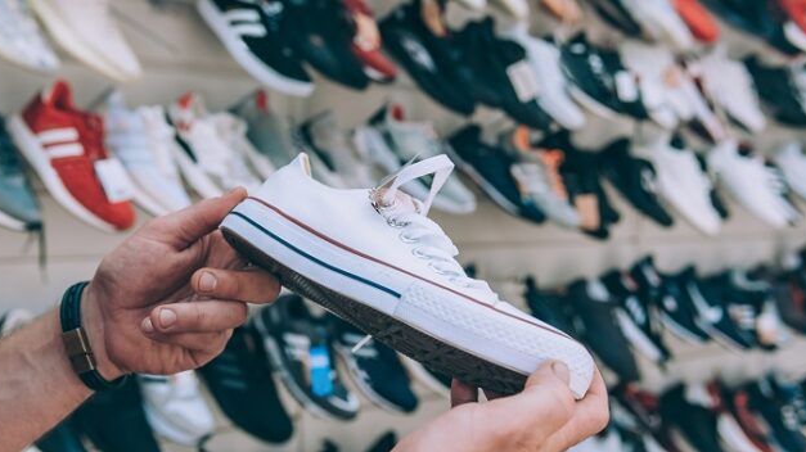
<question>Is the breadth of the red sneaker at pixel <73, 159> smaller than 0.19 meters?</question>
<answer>yep</answer>
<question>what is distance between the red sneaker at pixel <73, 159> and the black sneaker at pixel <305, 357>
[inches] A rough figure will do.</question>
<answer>approx. 20 inches</answer>
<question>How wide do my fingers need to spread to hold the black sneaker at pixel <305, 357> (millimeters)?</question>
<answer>approx. 102 millimeters</answer>
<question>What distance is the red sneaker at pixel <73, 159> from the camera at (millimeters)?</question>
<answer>approx. 2032 millimeters</answer>
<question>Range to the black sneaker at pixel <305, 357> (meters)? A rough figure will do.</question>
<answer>approx. 2.27 meters</answer>
